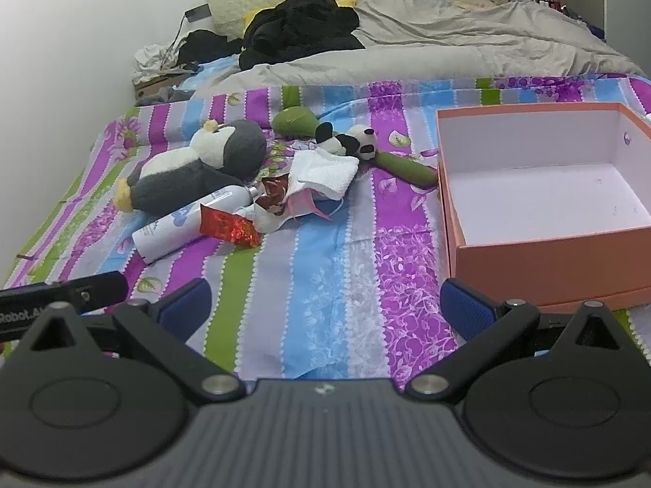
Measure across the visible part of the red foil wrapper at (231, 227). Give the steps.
True span ≈ 9.7 cm
Edges: (201, 219), (261, 236)
Span in the image = √((261 - 201)² + (236 - 219)²) = 62 px
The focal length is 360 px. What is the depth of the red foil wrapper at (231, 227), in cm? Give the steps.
Distance from the camera = focal length × true span / span in the image = 360 × 9.7 / 62 = 56.3 cm
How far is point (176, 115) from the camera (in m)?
0.94
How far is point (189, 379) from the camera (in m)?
0.06
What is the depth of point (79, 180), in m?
0.92
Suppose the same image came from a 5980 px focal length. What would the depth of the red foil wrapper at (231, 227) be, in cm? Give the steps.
Distance from the camera = focal length × true span / span in the image = 5980 × 9.7 / 62 = 935.6 cm
